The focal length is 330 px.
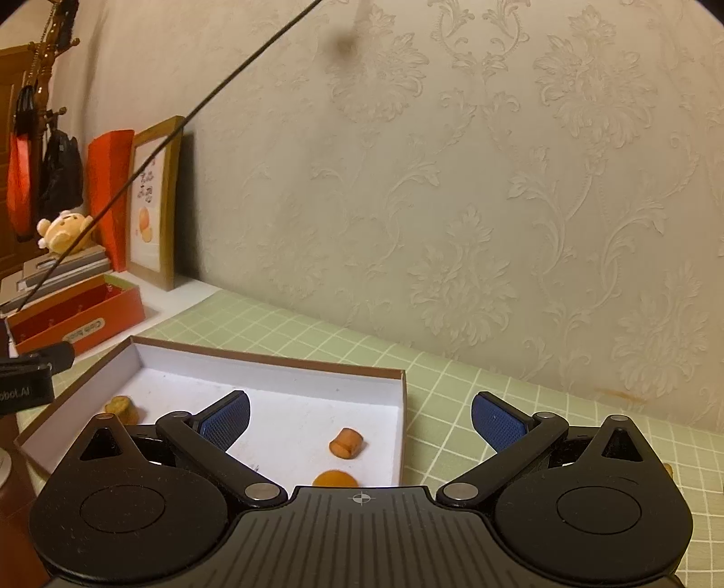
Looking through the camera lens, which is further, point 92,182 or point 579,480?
point 92,182

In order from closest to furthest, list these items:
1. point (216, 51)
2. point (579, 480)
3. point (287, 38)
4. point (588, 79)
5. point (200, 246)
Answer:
point (579, 480) < point (588, 79) < point (287, 38) < point (216, 51) < point (200, 246)

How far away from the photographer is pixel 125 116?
2.211ft

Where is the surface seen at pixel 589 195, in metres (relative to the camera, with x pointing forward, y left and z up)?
(0.276, -0.237, 0.120)

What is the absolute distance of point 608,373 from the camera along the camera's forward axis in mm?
321

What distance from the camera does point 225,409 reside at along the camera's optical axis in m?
0.105

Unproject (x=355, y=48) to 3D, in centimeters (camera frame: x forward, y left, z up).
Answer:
(33.8, 0.6, 33.7)

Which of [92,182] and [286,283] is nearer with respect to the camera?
[286,283]

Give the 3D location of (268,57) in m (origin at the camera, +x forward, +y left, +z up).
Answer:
(0.400, 0.141, 0.391)

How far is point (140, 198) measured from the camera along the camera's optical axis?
2.015 ft

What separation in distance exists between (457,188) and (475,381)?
218mm

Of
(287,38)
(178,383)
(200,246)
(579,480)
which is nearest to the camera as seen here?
(579,480)

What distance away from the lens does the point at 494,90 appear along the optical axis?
0.936 feet

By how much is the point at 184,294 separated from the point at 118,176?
15.76 inches

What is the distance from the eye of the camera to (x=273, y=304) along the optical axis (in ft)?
1.861

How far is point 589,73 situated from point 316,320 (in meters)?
0.470

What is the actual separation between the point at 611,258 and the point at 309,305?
423 mm

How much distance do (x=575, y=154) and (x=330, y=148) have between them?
0.302 metres

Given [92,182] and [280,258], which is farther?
[92,182]

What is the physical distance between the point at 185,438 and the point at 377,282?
0.387 metres

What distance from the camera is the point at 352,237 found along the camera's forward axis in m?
0.445

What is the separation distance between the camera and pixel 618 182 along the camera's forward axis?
25.3 cm

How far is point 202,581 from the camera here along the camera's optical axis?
1.29 inches
